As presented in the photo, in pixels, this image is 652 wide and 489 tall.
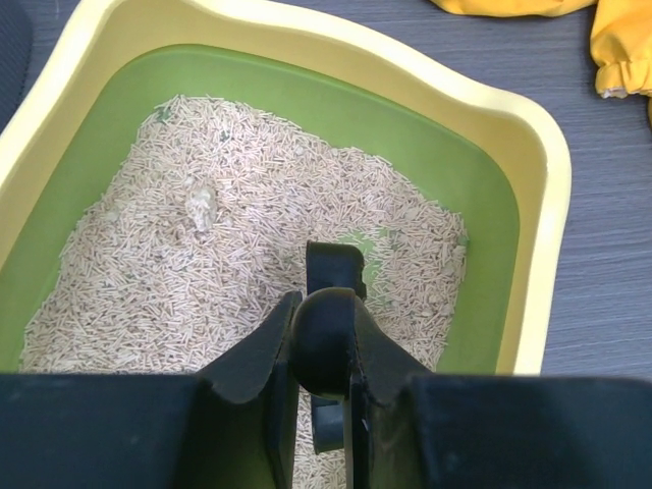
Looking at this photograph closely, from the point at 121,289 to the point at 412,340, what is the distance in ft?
0.633

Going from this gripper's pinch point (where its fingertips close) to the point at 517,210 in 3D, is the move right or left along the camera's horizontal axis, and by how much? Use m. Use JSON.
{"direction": "right", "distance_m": 0.105}

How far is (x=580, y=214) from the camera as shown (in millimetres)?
348

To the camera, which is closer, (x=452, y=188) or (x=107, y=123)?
(x=107, y=123)

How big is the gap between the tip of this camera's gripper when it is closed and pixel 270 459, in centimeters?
8.3

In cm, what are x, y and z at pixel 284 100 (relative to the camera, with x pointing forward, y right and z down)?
(29.4, -2.7, -9.6)

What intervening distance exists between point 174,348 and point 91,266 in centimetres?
7.3

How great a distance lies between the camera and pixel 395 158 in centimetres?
31.1

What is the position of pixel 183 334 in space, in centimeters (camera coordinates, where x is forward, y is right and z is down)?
(28.1, -9.1, 5.8)

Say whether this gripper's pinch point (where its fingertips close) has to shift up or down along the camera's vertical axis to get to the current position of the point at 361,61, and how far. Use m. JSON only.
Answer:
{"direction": "up", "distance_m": 0.108}

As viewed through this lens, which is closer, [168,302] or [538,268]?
[538,268]

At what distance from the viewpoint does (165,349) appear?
0.909 ft

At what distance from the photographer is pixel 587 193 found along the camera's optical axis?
0.352 meters

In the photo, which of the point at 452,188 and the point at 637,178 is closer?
the point at 452,188

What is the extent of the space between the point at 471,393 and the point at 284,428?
57mm

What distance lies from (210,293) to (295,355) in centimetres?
19.3

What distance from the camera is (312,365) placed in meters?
0.106

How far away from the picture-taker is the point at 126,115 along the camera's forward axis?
0.922 ft

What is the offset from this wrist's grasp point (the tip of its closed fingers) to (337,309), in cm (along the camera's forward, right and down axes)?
(-3.3, 0.5, -0.3)

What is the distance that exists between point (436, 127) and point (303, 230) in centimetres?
11.1

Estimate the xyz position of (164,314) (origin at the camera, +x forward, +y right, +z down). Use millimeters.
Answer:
(280, -103, 44)

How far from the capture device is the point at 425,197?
0.323 metres

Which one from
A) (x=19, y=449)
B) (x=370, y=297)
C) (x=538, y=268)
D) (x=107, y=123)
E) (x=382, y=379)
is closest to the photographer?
(x=19, y=449)

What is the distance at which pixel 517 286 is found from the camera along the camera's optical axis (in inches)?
7.67

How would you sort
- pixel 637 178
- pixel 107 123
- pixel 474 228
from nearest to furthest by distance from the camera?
pixel 107 123 → pixel 474 228 → pixel 637 178

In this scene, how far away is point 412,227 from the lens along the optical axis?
321mm

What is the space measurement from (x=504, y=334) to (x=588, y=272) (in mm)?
192
